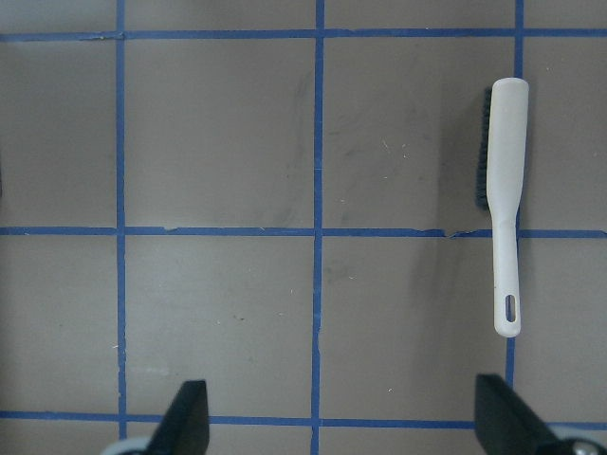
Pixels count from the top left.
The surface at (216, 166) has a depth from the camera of fifty-four centimetres.
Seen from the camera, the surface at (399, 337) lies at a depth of fifty-four centimetres.
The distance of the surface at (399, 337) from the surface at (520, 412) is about forty-four centimetres.
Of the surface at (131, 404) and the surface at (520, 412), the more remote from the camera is the surface at (131, 404).
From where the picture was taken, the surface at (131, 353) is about fifty-five centimetres away.
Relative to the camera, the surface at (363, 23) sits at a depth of fifty-two centimetres.
